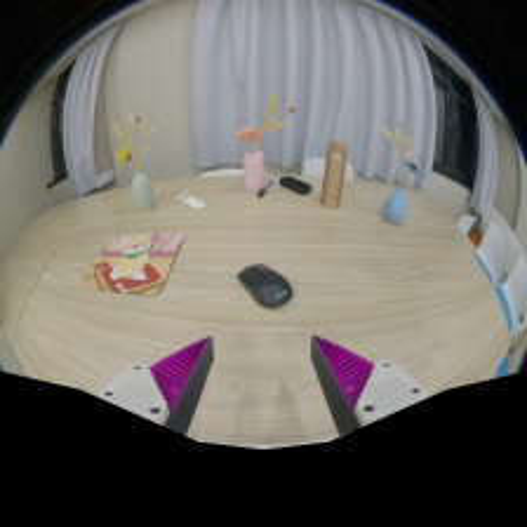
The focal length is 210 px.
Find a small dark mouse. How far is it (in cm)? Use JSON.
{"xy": [264, 283], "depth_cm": 33.7}
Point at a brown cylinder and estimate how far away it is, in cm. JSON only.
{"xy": [337, 151], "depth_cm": 49.7}
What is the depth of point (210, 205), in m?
0.61
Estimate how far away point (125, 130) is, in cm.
90.7
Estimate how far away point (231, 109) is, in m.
0.92
